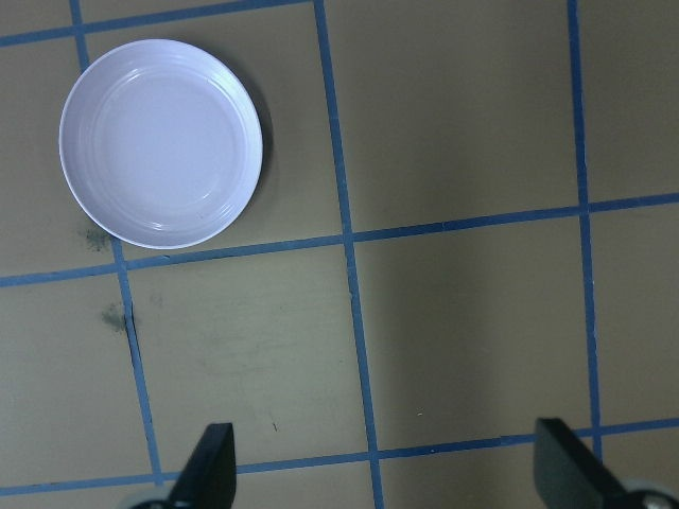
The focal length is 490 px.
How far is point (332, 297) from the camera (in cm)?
51.2
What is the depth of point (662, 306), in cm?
50.5
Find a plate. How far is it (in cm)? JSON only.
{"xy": [161, 132], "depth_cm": 49.2}
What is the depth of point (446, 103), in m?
0.486
